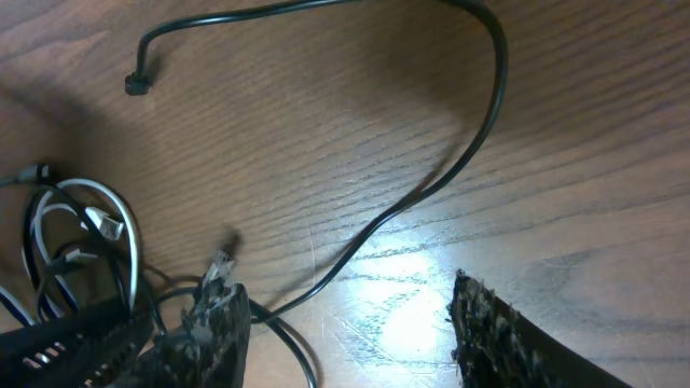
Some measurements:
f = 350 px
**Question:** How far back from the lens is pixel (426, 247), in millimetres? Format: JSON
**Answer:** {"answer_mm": 171}

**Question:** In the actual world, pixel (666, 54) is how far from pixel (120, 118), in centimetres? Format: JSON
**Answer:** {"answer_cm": 25.5}

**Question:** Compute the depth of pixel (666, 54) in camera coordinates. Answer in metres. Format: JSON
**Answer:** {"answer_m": 0.128}

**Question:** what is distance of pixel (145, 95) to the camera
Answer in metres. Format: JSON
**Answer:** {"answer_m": 0.189}

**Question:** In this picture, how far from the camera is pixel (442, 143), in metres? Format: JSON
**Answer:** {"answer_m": 0.156}

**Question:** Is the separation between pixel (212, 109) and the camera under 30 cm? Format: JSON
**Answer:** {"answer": true}

